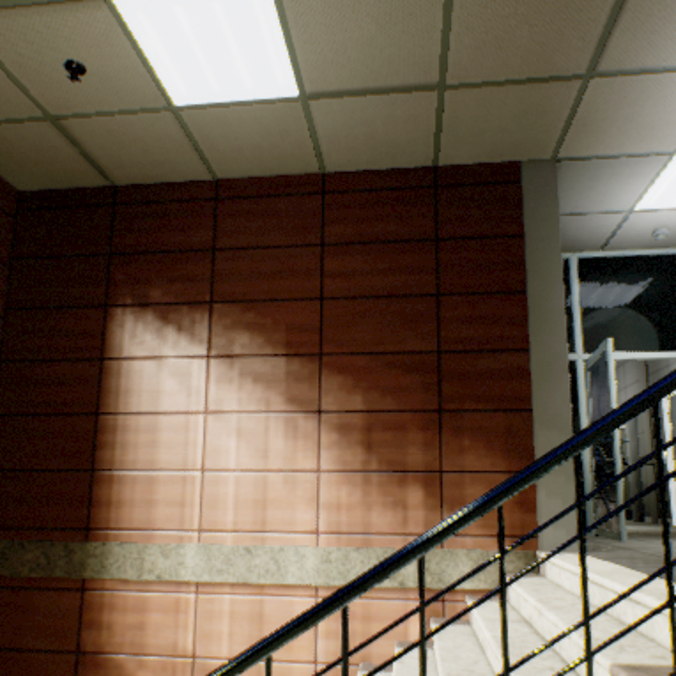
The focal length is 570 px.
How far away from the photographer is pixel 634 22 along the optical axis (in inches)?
147

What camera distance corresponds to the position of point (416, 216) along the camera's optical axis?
16.9 ft

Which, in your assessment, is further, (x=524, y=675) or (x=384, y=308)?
(x=384, y=308)

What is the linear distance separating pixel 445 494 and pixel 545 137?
301cm

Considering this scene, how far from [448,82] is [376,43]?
0.63 meters

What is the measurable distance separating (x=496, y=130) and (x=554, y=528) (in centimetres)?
317

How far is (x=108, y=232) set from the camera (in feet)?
18.0

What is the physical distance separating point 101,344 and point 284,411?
5.97 ft

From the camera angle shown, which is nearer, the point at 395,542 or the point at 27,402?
the point at 395,542

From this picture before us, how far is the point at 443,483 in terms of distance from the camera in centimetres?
446

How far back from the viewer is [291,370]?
4884mm

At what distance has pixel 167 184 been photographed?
554 cm

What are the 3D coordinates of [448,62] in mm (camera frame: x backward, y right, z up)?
(-4063, 745, 1821)

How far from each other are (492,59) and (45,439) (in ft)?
15.4

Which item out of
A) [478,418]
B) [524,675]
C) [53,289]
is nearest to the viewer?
[524,675]

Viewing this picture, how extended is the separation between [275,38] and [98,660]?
15.9 feet

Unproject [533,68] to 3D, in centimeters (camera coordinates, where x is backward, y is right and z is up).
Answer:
(-410, 133, 180)

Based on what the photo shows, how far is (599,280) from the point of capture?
679 cm

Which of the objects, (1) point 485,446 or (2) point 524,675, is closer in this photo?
(2) point 524,675

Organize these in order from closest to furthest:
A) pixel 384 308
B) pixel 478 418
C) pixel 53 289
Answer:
pixel 478 418 < pixel 384 308 < pixel 53 289

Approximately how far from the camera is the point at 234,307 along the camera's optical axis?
5.11 m

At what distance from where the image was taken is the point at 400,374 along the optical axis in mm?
4756

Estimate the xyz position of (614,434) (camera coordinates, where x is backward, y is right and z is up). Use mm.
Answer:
(-5372, 2661, -953)
